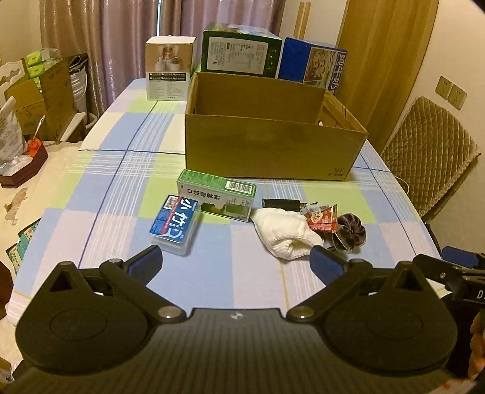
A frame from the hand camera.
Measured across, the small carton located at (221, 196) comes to 60 mm.
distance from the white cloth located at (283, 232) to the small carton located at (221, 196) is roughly 102 mm
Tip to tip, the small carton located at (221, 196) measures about 112 mm.
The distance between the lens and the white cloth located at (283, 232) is 292 mm.
